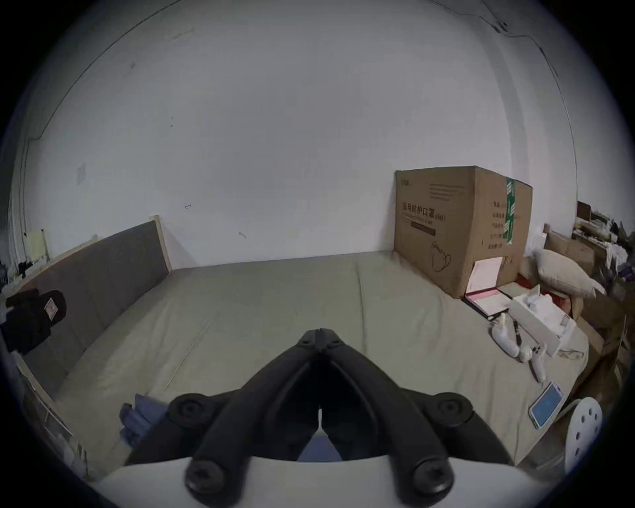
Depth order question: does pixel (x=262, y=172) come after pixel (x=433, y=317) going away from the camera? Yes.
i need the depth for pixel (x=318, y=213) 104.9 cm.
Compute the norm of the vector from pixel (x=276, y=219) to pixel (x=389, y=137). 82.5 cm.
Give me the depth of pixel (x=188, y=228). 98.9 cm.
